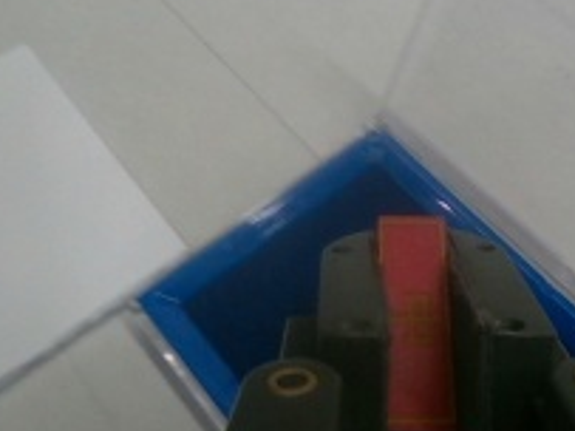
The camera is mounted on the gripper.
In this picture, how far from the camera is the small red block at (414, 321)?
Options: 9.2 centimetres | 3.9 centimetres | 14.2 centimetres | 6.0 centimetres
9.2 centimetres
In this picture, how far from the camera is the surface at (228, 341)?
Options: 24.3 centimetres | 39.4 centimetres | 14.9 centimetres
14.9 centimetres
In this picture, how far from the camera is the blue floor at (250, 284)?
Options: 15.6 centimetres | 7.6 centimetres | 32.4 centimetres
15.6 centimetres
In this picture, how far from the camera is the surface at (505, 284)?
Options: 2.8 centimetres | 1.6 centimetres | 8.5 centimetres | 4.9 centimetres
8.5 centimetres
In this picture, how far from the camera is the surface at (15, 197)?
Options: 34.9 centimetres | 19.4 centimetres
19.4 centimetres
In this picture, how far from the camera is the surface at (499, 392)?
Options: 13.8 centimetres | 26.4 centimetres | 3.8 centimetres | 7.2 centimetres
7.2 centimetres
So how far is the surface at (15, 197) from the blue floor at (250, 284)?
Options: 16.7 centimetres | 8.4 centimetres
8.4 centimetres
